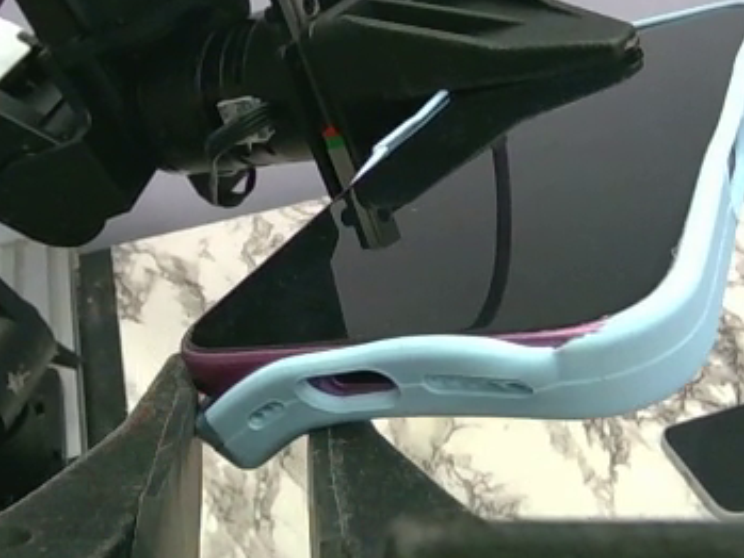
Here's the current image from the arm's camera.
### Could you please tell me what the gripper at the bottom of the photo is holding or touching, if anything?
It appears to be touching the corner of a dark-screened device and its partly removed light-blue case.

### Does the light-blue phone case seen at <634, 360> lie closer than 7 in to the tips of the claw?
yes

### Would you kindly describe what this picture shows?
Black robotic grippers are around a dark-screened, purple-edged device with a light-blue case partly peeled off, above a marble-patterned surface.

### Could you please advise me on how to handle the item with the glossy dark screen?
Hold it gently by its edges and avoid pressing on or scratching the screen.

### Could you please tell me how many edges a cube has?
A cube has 12 edges.

